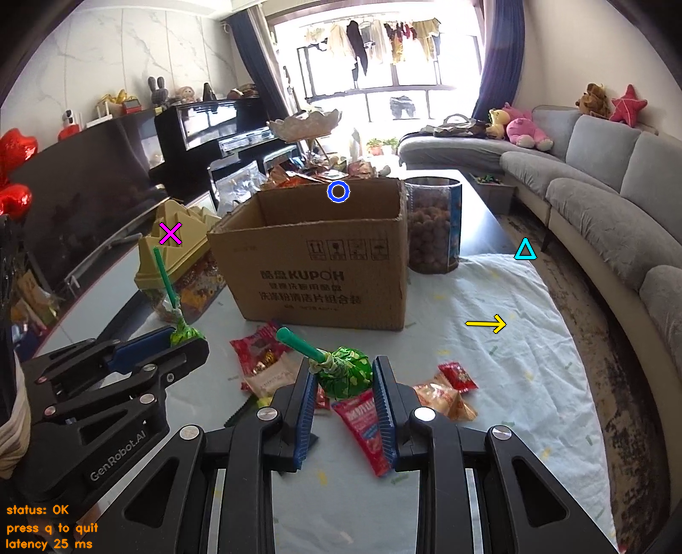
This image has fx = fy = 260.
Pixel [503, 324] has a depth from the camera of 0.30 m.
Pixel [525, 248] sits 1.12 m from the camera.
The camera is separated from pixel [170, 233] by 0.36 m.
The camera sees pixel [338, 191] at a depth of 0.36 m.
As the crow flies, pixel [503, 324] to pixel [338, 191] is 0.29 m.
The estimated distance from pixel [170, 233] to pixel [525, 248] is 1.45 m.
